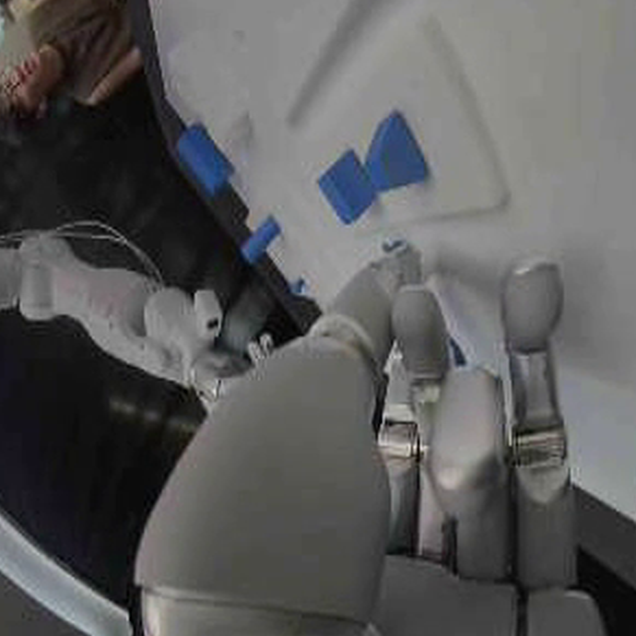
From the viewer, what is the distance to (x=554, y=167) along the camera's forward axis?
6.3 centimetres

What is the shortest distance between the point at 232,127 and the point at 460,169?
0.563 ft

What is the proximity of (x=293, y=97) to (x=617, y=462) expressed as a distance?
21.2cm

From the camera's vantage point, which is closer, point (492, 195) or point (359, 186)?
point (492, 195)

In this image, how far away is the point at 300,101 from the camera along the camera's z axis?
134 mm

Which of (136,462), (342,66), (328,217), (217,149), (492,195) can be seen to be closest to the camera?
(492,195)

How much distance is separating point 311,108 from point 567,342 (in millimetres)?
144

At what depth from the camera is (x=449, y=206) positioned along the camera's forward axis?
3.86 inches

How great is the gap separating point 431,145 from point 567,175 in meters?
0.042

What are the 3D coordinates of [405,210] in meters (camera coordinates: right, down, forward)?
(0.036, -0.037, 0.121)

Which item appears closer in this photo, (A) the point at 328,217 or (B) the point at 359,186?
(B) the point at 359,186

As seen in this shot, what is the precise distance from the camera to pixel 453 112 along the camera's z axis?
0.073 meters

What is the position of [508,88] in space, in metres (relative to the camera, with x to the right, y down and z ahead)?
(0.048, -0.052, 0.062)

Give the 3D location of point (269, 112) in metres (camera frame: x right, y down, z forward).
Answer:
(-0.031, -0.103, 0.172)

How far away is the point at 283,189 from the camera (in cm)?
23.6

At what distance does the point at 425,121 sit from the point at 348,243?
0.389ft

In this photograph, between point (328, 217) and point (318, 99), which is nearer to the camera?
point (318, 99)

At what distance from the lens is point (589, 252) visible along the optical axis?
0.215ft

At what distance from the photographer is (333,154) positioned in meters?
0.136

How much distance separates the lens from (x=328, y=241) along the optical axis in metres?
0.225

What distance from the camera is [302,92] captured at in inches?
4.92

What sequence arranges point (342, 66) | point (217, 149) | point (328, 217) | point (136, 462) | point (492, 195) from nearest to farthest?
point (492, 195)
point (342, 66)
point (328, 217)
point (217, 149)
point (136, 462)
